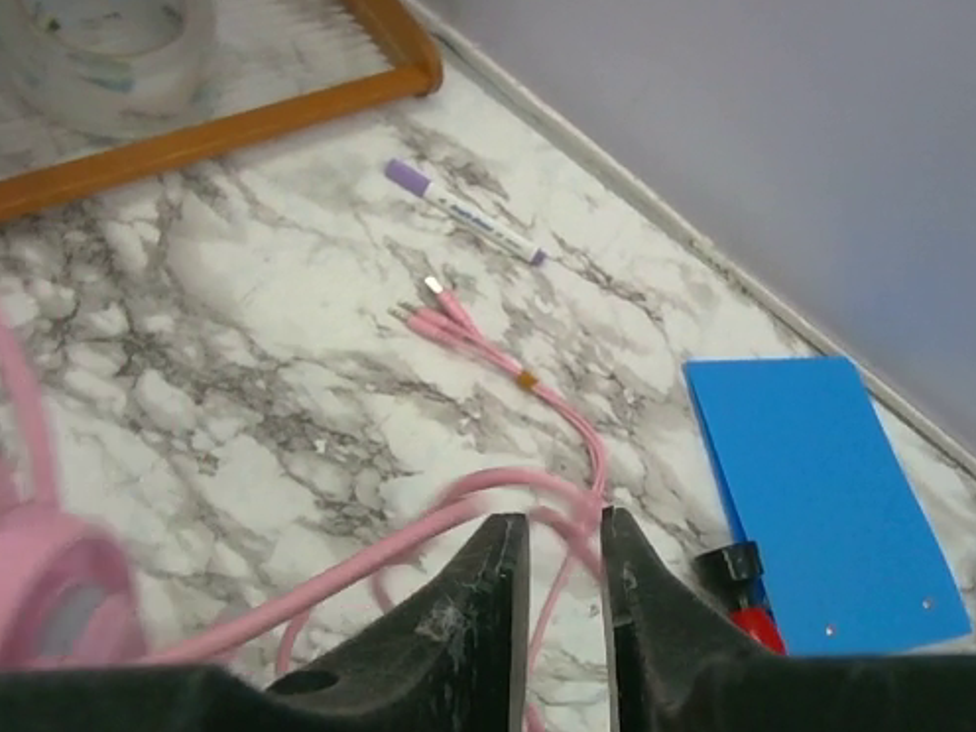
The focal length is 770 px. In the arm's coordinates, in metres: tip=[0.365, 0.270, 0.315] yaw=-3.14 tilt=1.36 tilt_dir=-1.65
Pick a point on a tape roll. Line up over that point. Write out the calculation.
Tape roll: pixel (61, 44)
Spot straight below the gripper: (374, 713)
Gap right in the image ≈ -0.213 m
Gap up in the image ≈ 0.320 m
Image right, in the arm's axes = (cos(yaw), sin(yaw)) = (cos(-3.14), sin(-3.14)) = (-1.000, -0.002)
Image up, in the arm's axes = (-sin(yaw), cos(yaw)) = (0.002, -1.000)
Move = gap right · image right + gap up · image up = -0.213 · (-1.000, -0.002) + 0.320 · (0.002, -1.000) = (0.214, -0.320) m
New position = tip + move = (0.365, 0.270) + (0.214, -0.320) = (0.579, -0.050) m
Length of the move = √(0.214² + (-0.320)²) = 0.385 m
Lined up before the move (within 0.02 m)? 0.385 ≥ 0.02, so no
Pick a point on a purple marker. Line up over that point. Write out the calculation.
Purple marker: pixel (402, 174)
Spot straight below the gripper: (374, 713)
Gap right in the image ≈ -0.027 m, ignoring height (the point only appears right of the landing spot because of the viewpoint)
Gap up in the image ≈ 0.345 m
Image right, in the arm's axes = (cos(yaw), sin(yaw)) = (cos(-3.14), sin(-3.14)) = (-1.000, -0.002)
Image up, in the arm's axes = (-sin(yaw), cos(yaw)) = (0.002, -1.000)
Move = gap right · image right + gap up · image up = -0.027 · (-1.000, -0.002) + 0.345 · (0.002, -1.000) = (0.028, -0.345) m
New position = tip + move = (0.365, 0.270) + (0.028, -0.345) = (0.393, -0.075) m
Length of the move = √(0.028² + (-0.345)²) = 0.346 m
Lined up before the move (within 0.02 m)? 0.346 ≥ 0.02, so no
